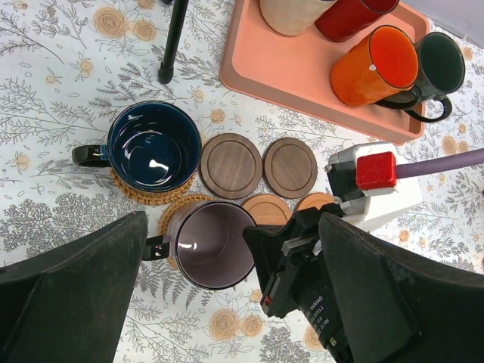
Operator: If only the right half of the picture were blacked out, would the navy cup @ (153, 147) be mostly blacked out too?
Robot: no
Operator: In the picture, is moving to the navy cup from the centre a move away from or towards the left edge?
Robot: towards
Operator: Would cropping away the right half of this picture keep the part of the woven coaster @ (148, 200) in view?
Robot: yes
